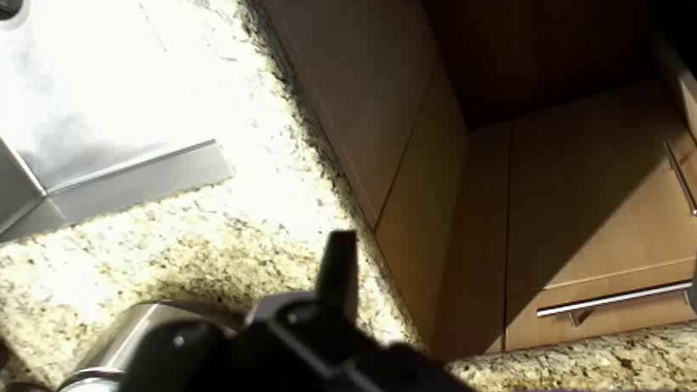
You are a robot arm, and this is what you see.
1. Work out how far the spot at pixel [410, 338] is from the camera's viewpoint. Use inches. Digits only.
27.2
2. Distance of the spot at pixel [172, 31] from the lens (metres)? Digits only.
0.553
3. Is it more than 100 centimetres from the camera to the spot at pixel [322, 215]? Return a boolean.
false
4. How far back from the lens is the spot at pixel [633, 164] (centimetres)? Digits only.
96.3
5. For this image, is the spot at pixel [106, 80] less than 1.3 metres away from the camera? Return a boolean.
true
